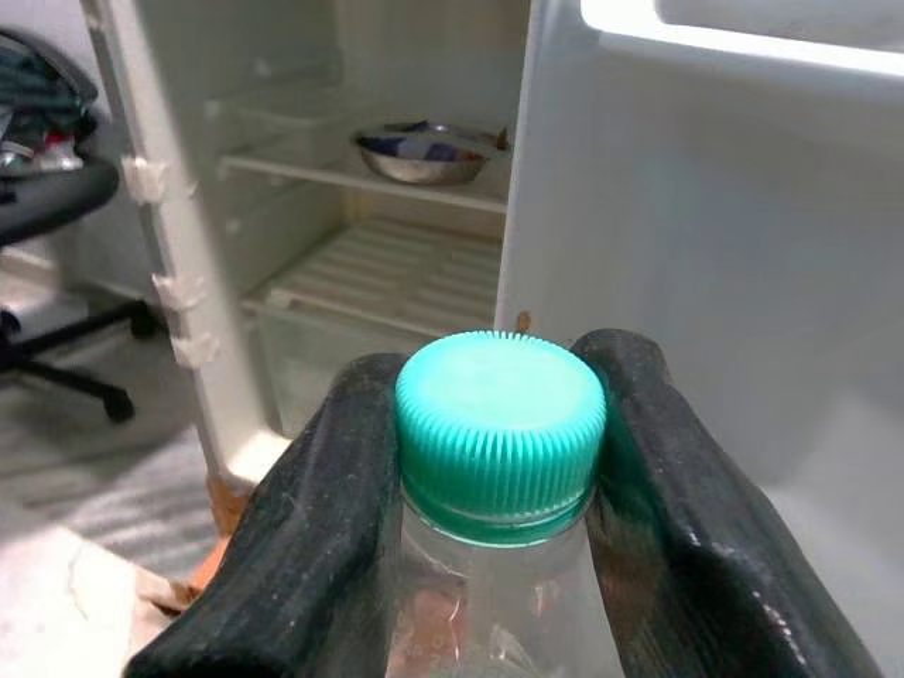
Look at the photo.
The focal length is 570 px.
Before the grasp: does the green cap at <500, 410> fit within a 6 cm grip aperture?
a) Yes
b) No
a
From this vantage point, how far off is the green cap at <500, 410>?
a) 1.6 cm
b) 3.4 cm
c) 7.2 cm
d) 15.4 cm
c
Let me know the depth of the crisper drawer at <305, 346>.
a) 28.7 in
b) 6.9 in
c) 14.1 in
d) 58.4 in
a
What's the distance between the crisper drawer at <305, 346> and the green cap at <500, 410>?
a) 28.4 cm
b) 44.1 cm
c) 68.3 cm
c
